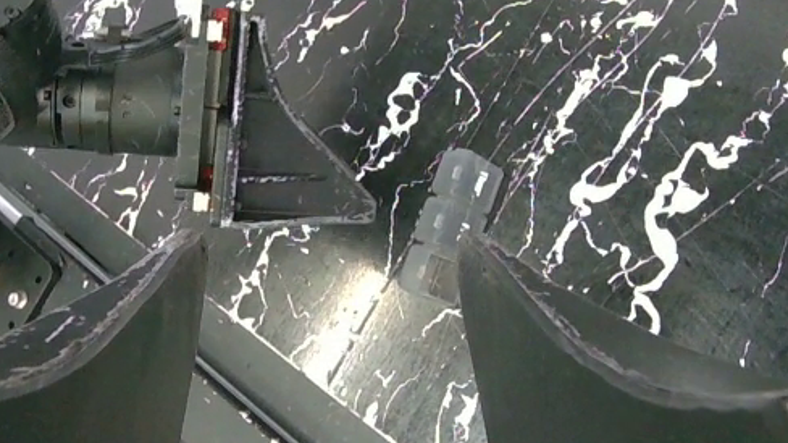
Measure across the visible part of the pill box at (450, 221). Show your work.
Physical size ≈ 8.9 cm
Endpoints: (423, 294), (477, 154)
Size in pixels = sqrt((477 - 423)^2 + (294 - 154)^2) = 150 px
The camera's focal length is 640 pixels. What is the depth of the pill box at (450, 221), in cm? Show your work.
Distance from the camera = focal length * physical size / size in pixels = 640 * 8.9 / 150 = 38.0 cm
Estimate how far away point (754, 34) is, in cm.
34.7
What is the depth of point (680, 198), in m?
0.339
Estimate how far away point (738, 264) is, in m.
0.320
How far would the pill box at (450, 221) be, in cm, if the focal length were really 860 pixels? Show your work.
Distance from the camera = focal length * physical size / size in pixels = 860 * 8.9 / 150 = 51.0 cm
